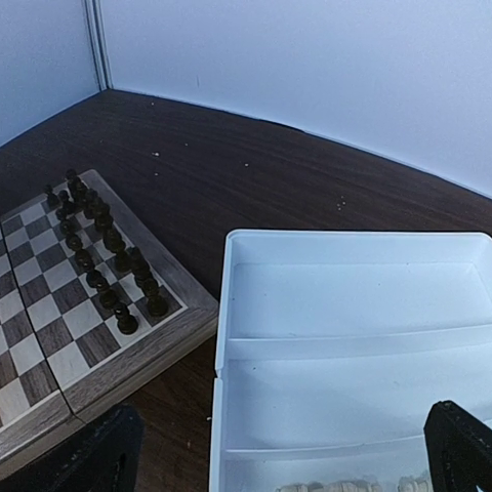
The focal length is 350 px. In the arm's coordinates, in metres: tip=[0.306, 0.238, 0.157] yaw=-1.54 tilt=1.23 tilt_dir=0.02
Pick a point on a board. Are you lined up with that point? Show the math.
Board: at (58, 361)
Where the gripper would land, going straight down: (278, 486)
Gap right in the picture: about -0.169 m
Gap up in the picture: about 0.070 m
Picture right, in the arm's axes = (cos(yaw), sin(yaw)) = (cos(-1.54), sin(-1.54)) = (0.031, -1.000)
Picture up, in the arm's axes = (-sin(yaw), cos(yaw)) = (1.000, 0.031)
Move = gap right * picture right + gap up * picture up = -0.169 * (0.031, -1.000) + 0.070 * (1.000, 0.031) = (0.065, 0.171) m
Target = tip + move = (0.306, 0.238) + (0.065, 0.171) = (0.371, 0.409) m
Length of the move = sqrt(0.065^2 + 0.171^2) = 0.183 m
Lined up (within 0.02 m)? 0.183 >= 0.02, so no
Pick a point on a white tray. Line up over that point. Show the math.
White tray: at (350, 330)
Where the gripper would land, going straight down: (278, 486)
Gap right in the picture: about 0.061 m
Gap up in the picture: about 0.126 m
Picture right, in the arm's axes = (cos(yaw), sin(yaw)) = (cos(-1.54), sin(-1.54)) = (0.031, -1.000)
Picture up, in the arm's axes = (-sin(yaw), cos(yaw)) = (1.000, 0.031)
Move = gap right * picture right + gap up * picture up = 0.061 * (0.031, -1.000) + 0.126 * (1.000, 0.031) = (0.128, -0.057) m
Target = tip + move = (0.306, 0.238) + (0.128, -0.057) = (0.434, 0.181) m
Length of the move = sqrt(0.128^2 + (-0.057)^2) = 0.140 m
Lined up to begin with (within 0.02 m)? 0.140 >= 0.02, so no
